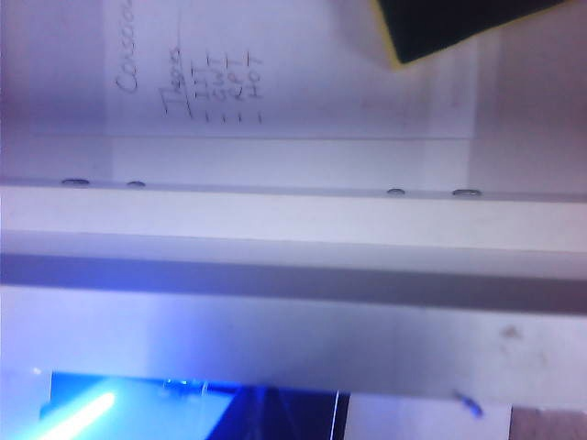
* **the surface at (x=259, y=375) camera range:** 9 cm.
